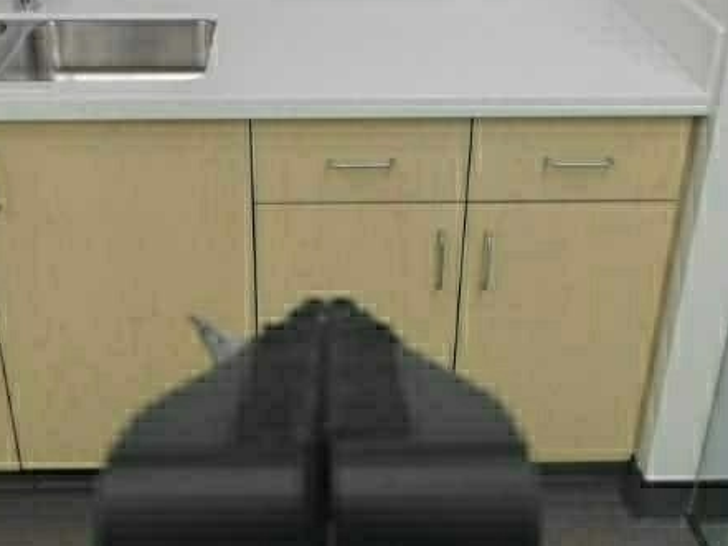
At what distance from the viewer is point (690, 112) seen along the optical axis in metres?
1.569

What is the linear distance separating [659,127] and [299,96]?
53.7 cm

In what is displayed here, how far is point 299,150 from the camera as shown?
62.20 inches

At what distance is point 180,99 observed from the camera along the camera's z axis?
1.520 meters

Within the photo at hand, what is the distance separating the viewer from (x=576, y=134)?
5.188 ft

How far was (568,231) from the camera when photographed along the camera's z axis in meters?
1.661

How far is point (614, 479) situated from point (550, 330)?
37.2 centimetres

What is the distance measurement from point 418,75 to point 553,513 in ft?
2.680

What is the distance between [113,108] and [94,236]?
0.226m

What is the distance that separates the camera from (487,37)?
5.906 ft

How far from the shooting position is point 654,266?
1695 millimetres

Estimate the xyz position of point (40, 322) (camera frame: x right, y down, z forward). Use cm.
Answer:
(-52.0, 8.0, 171.5)

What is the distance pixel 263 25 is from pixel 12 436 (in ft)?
2.730

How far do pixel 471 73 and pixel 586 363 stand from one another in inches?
20.75

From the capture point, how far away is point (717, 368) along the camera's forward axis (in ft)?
5.701

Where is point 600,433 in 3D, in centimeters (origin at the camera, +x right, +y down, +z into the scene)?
(41.0, 27.9, 184.9)

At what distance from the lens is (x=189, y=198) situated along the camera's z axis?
161.4 cm

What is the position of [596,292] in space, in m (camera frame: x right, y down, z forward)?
(0.375, 0.032, 1.715)
